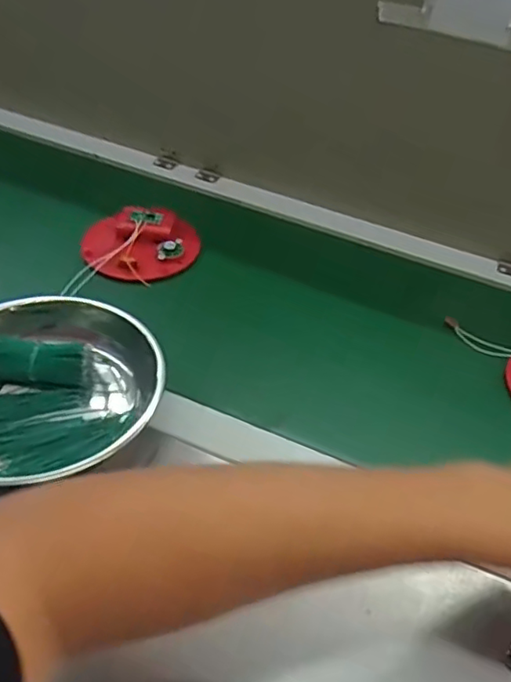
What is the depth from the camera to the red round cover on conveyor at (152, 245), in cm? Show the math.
Edge pixels: (80, 241), (201, 250)
True size parallel to the image plane ≈ 12.7 cm
Size in pixels = sqrt((201 - 80)^2 + (250 - 241)^2) = 121 px
Focal length ≈ 600 px
Distance = focal length * true size / size in pixels = 600 * 12.7 / 121 = 63.0 cm
